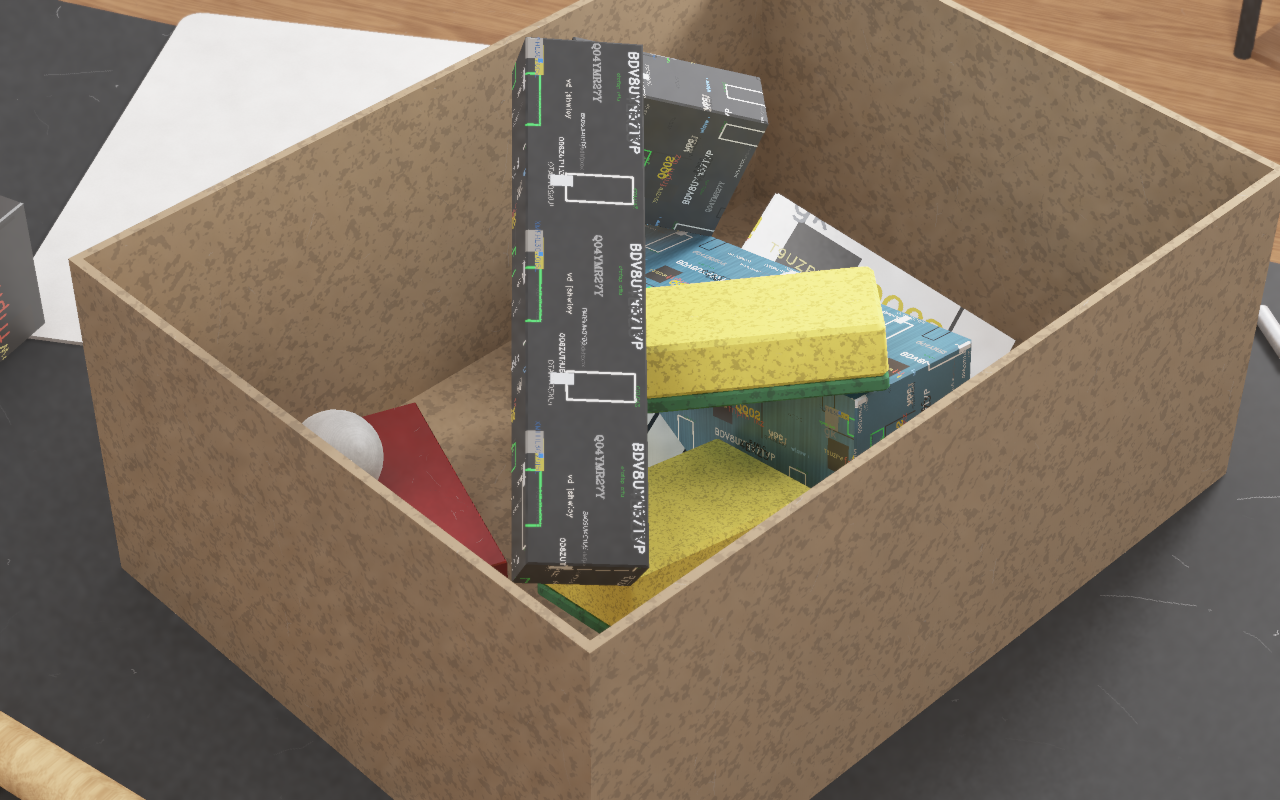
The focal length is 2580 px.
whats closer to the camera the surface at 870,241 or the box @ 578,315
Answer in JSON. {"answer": "box @ 578,315"}
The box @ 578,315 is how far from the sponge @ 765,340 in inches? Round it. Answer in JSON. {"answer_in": 3}
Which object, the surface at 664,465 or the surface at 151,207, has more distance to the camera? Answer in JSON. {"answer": "surface at 151,207"}
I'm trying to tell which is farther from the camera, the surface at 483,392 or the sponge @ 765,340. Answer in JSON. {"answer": "surface at 483,392"}
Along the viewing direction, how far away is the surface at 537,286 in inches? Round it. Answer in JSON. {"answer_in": 38}
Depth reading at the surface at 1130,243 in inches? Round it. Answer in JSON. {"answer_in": 45}
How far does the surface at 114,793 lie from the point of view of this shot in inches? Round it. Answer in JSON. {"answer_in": 39}
